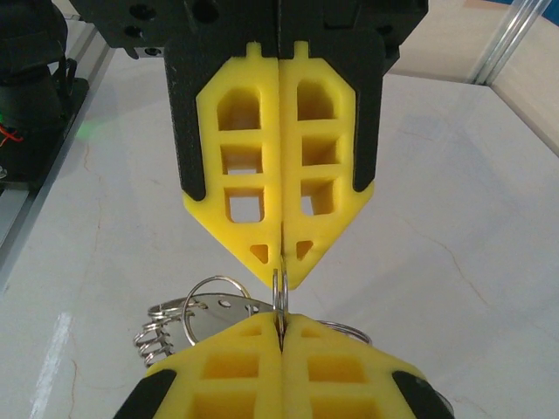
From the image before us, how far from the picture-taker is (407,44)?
68.4cm

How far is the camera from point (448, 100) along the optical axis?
2.029 ft

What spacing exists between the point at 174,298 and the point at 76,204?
0.458ft

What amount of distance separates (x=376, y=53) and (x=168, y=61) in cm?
5.0

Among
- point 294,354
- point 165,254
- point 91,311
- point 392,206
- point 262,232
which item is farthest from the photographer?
point 392,206

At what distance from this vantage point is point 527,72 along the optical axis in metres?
0.651

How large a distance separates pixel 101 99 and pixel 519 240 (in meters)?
0.546

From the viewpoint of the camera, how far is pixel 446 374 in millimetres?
278

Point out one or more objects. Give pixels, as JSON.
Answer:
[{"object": "keyring", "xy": [279, 292]}]

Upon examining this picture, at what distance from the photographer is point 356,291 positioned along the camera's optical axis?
0.316 metres

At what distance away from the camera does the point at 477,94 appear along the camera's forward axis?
65.9cm

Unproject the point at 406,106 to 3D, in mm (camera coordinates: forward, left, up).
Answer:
(575, -217, 174)

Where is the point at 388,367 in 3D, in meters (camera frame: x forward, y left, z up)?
(0.065, -0.021, -0.030)

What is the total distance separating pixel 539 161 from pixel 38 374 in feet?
2.207

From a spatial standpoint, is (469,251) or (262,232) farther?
(469,251)

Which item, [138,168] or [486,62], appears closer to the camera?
[138,168]

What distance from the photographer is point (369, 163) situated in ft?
0.303

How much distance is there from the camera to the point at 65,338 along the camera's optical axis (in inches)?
9.70
